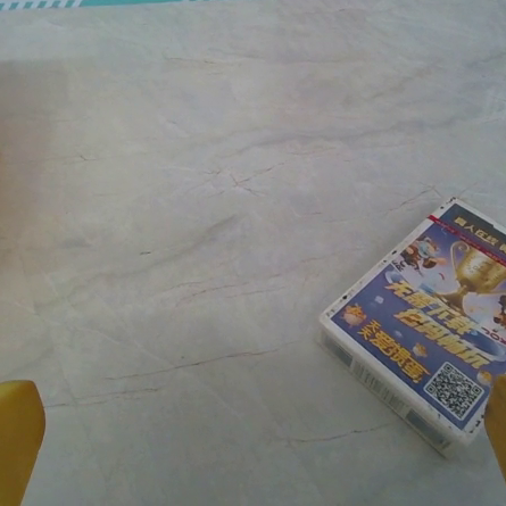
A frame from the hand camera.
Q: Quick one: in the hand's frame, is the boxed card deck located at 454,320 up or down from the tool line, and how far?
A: down 0.025 metres
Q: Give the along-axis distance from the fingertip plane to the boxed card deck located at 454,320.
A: 0.062 metres
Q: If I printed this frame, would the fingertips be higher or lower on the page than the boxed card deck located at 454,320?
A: lower
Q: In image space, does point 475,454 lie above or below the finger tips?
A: below
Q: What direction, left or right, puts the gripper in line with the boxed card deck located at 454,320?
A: right
